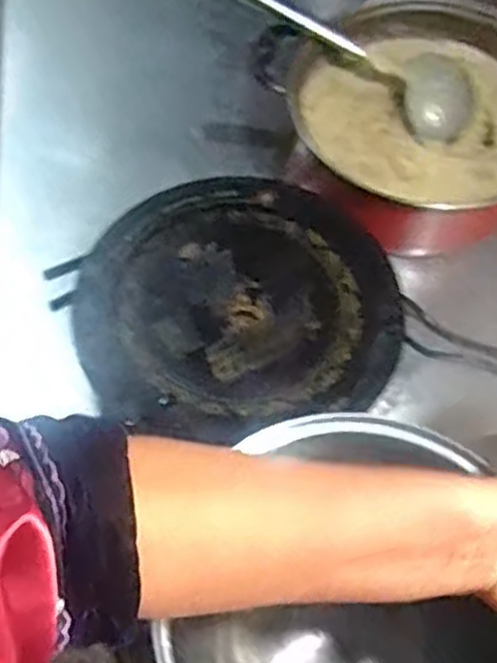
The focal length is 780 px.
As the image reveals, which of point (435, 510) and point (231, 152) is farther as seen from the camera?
point (231, 152)

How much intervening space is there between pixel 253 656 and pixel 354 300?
1.038 ft

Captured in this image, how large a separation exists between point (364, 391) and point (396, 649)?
0.208 m

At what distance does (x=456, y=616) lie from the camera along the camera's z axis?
22.25 inches

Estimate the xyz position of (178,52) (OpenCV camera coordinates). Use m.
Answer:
(-0.083, -0.314, 0.958)

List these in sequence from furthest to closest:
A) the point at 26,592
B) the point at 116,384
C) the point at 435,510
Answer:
the point at 116,384
the point at 435,510
the point at 26,592

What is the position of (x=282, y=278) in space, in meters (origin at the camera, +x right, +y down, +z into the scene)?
(0.029, -0.044, 0.706)

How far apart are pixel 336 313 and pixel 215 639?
296 millimetres

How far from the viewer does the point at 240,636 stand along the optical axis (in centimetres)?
55.1

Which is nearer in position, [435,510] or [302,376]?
[435,510]

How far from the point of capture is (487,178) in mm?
808

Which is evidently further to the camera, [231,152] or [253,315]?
[231,152]

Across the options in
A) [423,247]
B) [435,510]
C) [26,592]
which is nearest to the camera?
[26,592]

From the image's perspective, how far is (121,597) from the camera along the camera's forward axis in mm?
321

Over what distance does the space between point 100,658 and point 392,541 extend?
1.123m

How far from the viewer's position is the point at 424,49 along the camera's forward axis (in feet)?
2.872

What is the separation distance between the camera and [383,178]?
2.624ft

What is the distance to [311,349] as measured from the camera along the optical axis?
67.4 cm

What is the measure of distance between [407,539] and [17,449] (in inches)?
6.80

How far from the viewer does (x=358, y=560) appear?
0.340 meters

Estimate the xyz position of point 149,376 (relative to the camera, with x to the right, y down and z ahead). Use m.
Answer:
(-0.083, 0.039, 0.652)

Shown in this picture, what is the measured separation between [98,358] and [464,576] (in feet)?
1.342

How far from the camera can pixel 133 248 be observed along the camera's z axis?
72.0 centimetres
